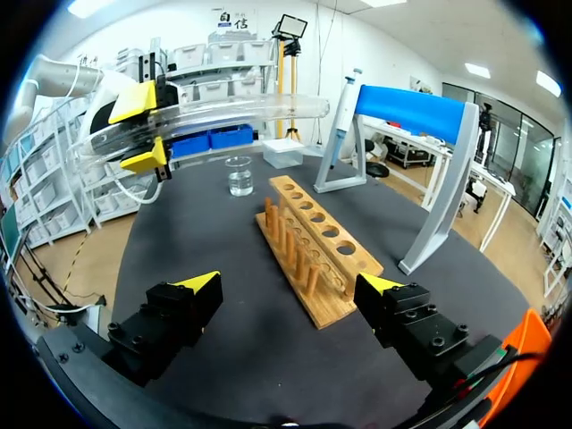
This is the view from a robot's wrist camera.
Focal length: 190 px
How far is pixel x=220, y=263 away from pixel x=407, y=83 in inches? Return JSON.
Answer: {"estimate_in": 178.6}
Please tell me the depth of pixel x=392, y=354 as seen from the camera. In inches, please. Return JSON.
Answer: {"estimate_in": 5.8}
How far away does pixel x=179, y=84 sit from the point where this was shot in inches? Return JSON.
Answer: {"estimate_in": 58.1}
